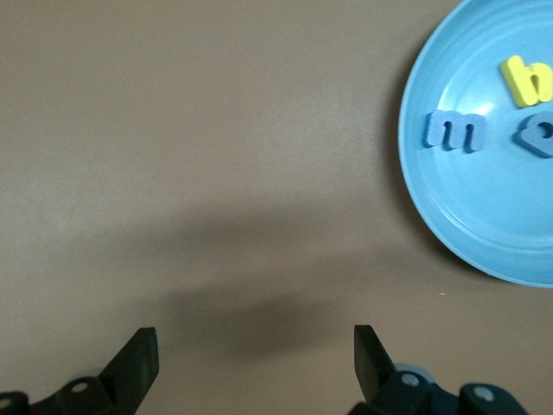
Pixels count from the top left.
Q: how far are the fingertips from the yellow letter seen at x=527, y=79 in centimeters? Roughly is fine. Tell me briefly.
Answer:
I'd put it at 23 cm.
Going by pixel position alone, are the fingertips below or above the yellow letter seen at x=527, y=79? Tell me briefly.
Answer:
The fingertips appear below the yellow letter seen at x=527, y=79 in the photo.
